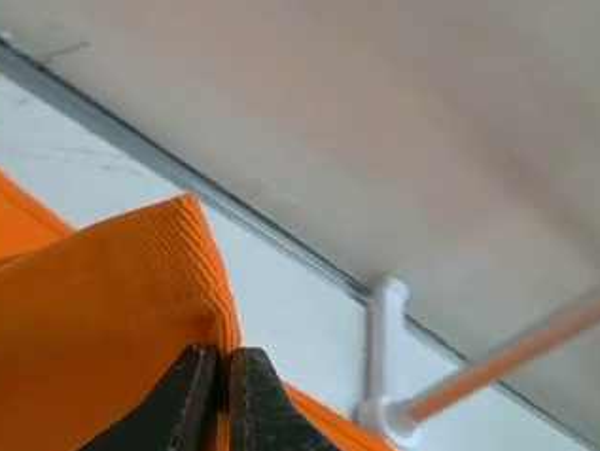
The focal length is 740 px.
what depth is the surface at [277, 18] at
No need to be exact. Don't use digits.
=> twenty-six inches
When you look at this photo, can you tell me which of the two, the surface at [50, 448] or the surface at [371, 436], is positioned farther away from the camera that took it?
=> the surface at [371, 436]
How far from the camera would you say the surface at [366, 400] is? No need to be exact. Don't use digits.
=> twenty-seven inches
